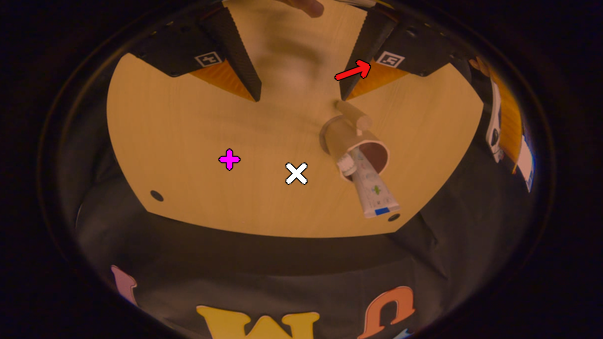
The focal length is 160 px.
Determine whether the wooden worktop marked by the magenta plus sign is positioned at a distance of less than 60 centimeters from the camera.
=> Yes.
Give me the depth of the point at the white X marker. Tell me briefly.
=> Roughly 35.4 centimeters.
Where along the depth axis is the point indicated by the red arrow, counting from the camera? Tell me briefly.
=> It's 7.7 centimeters away.
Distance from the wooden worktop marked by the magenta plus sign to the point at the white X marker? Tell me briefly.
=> Approximately 14.9 centimeters.
